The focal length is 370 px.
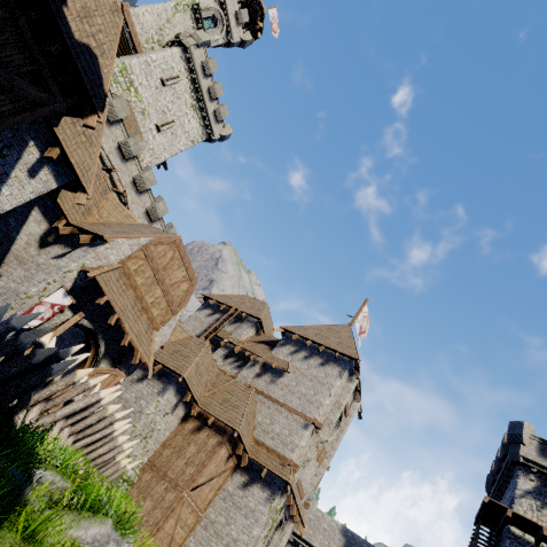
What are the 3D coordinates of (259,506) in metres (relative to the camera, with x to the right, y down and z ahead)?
(-0.61, 12.66, 21.35)

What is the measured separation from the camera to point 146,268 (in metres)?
17.4

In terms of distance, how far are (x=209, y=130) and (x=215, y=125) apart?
99 centimetres

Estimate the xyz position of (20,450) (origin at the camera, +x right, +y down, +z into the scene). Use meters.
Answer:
(-4.88, 3.40, 7.97)

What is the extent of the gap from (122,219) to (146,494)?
45.4ft

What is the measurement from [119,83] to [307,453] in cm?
3432

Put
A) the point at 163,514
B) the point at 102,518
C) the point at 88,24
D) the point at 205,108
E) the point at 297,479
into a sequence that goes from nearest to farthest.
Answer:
the point at 102,518 < the point at 88,24 < the point at 163,514 < the point at 297,479 < the point at 205,108

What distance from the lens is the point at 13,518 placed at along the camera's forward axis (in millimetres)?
7294

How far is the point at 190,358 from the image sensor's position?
22741mm

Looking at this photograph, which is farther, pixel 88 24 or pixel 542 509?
pixel 542 509

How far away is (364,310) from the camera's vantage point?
35.3m

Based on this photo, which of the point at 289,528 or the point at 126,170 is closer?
the point at 289,528

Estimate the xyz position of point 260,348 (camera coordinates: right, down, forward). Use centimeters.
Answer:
(-84, 575, 2966)

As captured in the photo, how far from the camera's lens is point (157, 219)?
114 feet

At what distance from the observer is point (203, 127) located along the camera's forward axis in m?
42.6

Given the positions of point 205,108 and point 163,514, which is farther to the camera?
point 205,108

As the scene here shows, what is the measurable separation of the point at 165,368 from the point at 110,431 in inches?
418

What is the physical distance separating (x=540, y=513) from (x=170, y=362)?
27235 mm

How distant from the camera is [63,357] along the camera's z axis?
8700 mm

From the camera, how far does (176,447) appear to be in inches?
845

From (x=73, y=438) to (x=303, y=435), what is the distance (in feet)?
52.3

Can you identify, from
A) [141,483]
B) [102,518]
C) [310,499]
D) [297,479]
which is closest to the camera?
[102,518]

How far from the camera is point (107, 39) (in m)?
10.8
